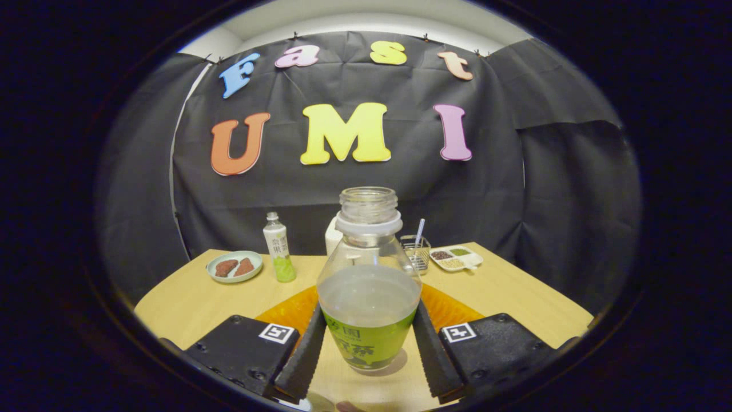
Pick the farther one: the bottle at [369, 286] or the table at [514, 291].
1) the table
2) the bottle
1
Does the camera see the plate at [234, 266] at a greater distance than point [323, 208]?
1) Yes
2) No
2
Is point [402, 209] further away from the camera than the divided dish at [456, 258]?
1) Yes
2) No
1
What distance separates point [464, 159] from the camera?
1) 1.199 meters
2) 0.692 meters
2
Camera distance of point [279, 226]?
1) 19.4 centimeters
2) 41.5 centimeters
2
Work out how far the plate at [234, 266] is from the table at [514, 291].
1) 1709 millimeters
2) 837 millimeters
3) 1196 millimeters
2
